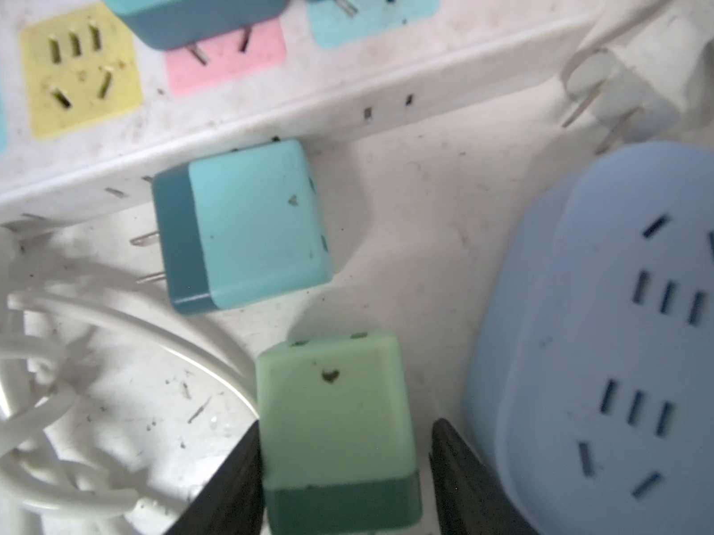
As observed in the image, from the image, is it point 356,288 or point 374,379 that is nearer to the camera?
point 374,379

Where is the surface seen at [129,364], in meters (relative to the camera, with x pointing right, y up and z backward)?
(-0.083, -0.033, -0.108)

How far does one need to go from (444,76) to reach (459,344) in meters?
0.077

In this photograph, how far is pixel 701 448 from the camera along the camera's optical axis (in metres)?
0.068

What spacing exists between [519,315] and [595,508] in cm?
4.2

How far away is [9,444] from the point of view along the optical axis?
8.0 cm

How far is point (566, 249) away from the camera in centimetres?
7.3

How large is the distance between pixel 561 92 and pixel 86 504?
0.192 metres

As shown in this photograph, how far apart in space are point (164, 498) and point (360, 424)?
0.279 ft

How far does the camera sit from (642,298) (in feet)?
0.233

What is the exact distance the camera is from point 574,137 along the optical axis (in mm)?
103

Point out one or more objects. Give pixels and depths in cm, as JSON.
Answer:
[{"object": "green plug", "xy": [332, 402], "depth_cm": 7.4}]

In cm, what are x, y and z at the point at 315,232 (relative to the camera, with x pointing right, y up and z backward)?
(-1.1, 0.9, -8.1)

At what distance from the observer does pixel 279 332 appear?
0.106 meters

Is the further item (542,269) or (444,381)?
(444,381)

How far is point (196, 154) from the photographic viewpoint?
0.084 metres

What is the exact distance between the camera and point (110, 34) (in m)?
0.083
